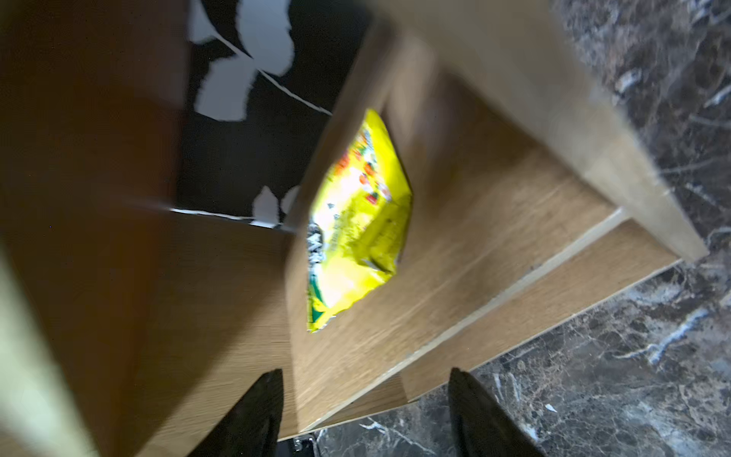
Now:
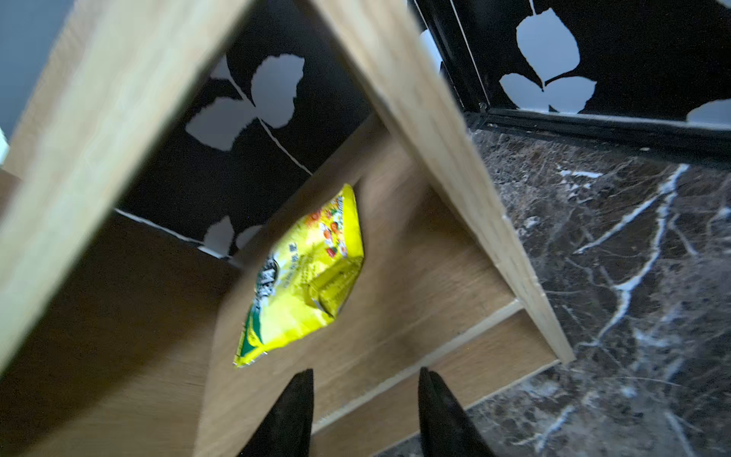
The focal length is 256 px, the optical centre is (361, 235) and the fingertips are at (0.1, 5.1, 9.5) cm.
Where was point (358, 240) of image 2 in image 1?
[399, 175]
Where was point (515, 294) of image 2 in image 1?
[617, 204]
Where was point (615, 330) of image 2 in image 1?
out of view
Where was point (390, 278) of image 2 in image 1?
[437, 215]
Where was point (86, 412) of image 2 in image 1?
[204, 378]
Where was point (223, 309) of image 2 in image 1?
[288, 273]
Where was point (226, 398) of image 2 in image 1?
[308, 351]
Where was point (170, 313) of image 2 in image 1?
[243, 287]
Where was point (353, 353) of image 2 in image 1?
[408, 304]
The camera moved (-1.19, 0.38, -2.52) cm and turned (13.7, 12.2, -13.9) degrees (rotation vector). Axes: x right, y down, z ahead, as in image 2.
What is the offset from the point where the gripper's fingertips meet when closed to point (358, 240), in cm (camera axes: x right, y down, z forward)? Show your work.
Match in image 1: (399, 175)
Lens distortion: small
Without the rotation = (399, 175) rotated by (-13.7, -12.2, 13.9) degrees = (350, 241)
Disparity in x = 350 - 358 = -8 px, too small to triangulate
Estimated depth ≈ 20.5 cm
Right of the camera = (x - centre x) * depth / focal length = (358 - 361) * 20.5 / 256 = -0.2 cm
Down from the camera = (y - centre y) * depth / focal length = (240 - 235) * 20.5 / 256 = 0.4 cm
Offset = (right, down, depth) - fingertips = (-0.2, 0.4, 20.5) - (0.1, 5.1, 9.5) = (-0.3, -4.7, 11.0) cm
Between the fingers? no
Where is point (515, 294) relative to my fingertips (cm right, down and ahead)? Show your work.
Match in image 1: (617, 204)
Lens distortion: small, but non-square pixels can throw off triangulation
Estimated depth ≈ 11.8 cm
Right of the camera = (x - centre x) * depth / focal length = (515 - 361) * 11.8 / 256 = 7.1 cm
Down from the camera = (y - centre y) * depth / focal length = (294 - 235) * 11.8 / 256 = 2.7 cm
Offset = (right, down, depth) - fingertips = (7.1, 2.7, 11.8) - (0.1, 5.1, 9.5) = (7.0, -2.4, 2.3) cm
Between the fingers? no
